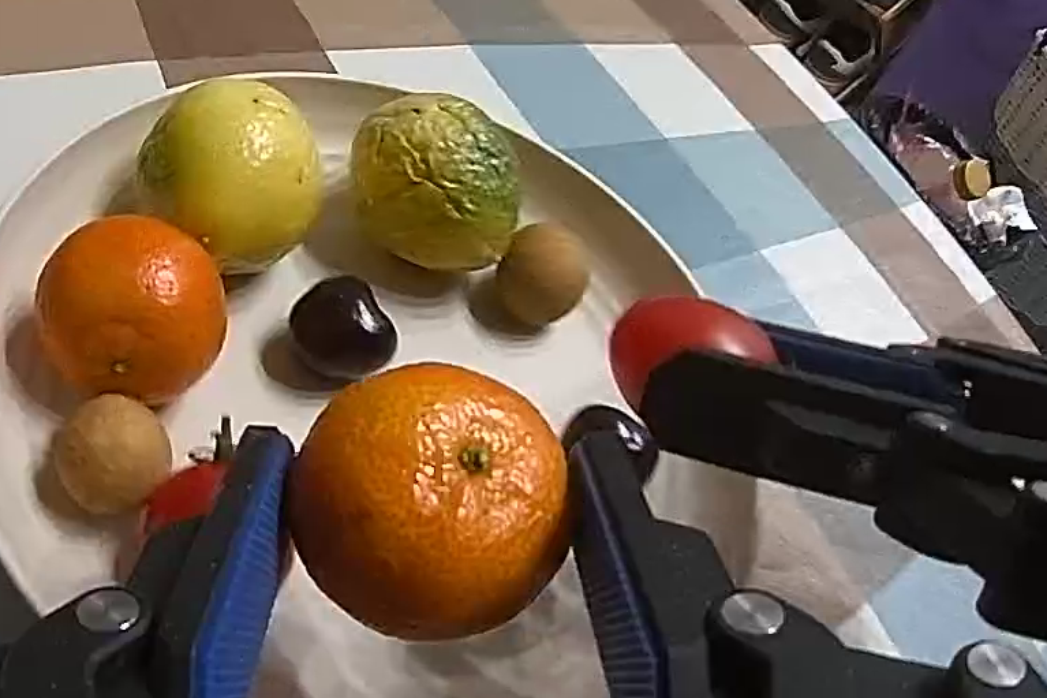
A lid slides in horizontally and hides the red tomato at column 653, row 329 only after hiding the orange at column 425, row 496. From which side of the image does it enter: left or right? left
Turn the image a quarter turn anticlockwise: which of the red tomato at column 653, row 329 or the orange at column 425, row 496 is then nearer the right-hand edge? the orange
